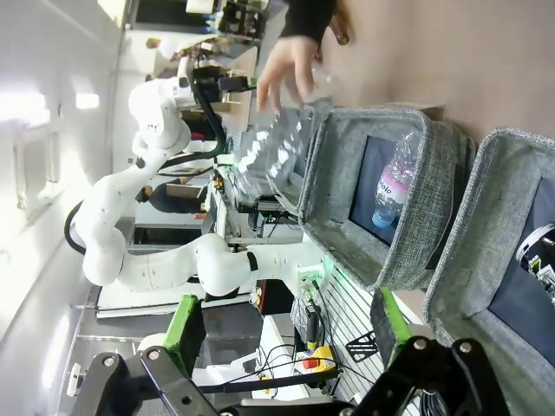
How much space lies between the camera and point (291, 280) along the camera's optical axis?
3.270ft

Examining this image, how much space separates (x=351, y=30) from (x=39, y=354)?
369.7 cm

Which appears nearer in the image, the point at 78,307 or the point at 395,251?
the point at 395,251

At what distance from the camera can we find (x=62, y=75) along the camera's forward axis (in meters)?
2.86

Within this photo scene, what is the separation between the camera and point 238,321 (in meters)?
3.75

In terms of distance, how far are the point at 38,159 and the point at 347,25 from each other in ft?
11.05

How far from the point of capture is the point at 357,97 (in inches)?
23.18

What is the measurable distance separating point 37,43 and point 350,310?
11.962ft

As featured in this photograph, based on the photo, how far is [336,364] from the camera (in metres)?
0.84

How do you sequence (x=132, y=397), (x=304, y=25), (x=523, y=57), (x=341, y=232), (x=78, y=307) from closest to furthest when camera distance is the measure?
(x=132, y=397), (x=523, y=57), (x=304, y=25), (x=341, y=232), (x=78, y=307)

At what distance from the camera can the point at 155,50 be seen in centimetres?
421.4

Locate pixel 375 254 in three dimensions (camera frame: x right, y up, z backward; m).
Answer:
(0.155, -0.065, -0.484)

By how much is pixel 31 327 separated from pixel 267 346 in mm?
2771

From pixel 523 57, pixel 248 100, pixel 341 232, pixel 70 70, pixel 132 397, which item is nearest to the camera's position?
pixel 132 397

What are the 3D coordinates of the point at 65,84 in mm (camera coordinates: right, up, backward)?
(-2591, 1576, -2979)

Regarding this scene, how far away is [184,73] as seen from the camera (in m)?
0.64

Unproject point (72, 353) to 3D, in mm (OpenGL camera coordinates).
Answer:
(-2434, -1654, -2894)

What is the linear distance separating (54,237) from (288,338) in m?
3.19

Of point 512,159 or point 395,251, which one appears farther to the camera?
point 395,251

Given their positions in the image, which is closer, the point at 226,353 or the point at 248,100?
the point at 248,100

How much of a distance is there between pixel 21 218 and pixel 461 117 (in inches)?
132.99

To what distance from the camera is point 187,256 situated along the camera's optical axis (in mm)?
897

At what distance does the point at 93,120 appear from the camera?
391.4 cm
